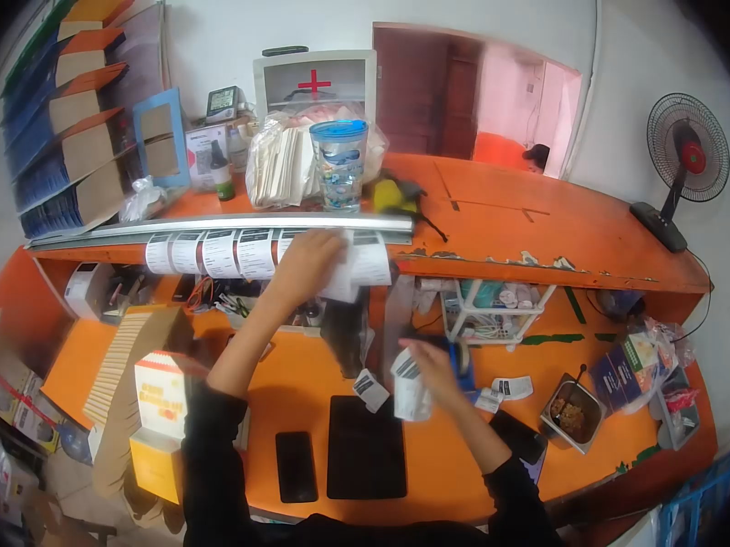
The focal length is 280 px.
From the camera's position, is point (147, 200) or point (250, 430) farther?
point (250, 430)

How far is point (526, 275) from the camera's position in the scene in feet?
1.288

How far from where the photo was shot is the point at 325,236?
14.24 inches

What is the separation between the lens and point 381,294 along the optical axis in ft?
1.574

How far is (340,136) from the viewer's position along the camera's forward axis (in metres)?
0.367

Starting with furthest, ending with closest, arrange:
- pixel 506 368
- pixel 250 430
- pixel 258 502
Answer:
pixel 506 368, pixel 250 430, pixel 258 502

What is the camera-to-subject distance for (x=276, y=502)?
407 mm

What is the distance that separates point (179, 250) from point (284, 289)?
0.790 feet

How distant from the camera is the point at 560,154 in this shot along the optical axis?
26.93 inches

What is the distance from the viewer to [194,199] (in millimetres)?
521

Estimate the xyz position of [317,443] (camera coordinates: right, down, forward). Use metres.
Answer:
(-0.102, 0.375, 0.530)

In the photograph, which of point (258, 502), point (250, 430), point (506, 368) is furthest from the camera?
point (506, 368)

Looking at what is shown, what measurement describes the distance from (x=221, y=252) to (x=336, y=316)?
263mm

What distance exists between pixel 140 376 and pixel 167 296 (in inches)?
24.45

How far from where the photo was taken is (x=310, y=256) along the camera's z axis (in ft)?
1.117

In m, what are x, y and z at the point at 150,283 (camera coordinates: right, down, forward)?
(-0.836, 0.031, 0.860)

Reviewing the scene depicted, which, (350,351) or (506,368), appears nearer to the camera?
(350,351)

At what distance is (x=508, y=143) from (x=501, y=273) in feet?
7.405

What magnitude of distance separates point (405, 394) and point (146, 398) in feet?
1.333

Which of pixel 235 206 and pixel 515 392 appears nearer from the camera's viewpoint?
pixel 235 206

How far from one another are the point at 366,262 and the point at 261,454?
48.1 centimetres

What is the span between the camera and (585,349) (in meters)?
0.677

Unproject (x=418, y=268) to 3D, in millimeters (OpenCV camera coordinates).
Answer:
(77, -7, 397)
